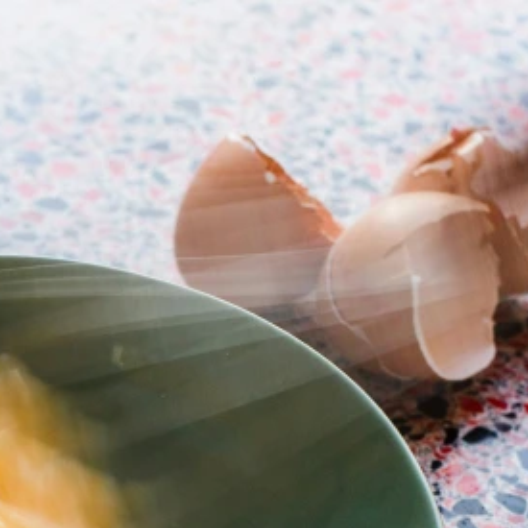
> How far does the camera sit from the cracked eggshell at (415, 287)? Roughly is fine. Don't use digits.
four hundred seventy-five millimetres
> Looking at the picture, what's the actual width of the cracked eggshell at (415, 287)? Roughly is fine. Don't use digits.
forty-one millimetres
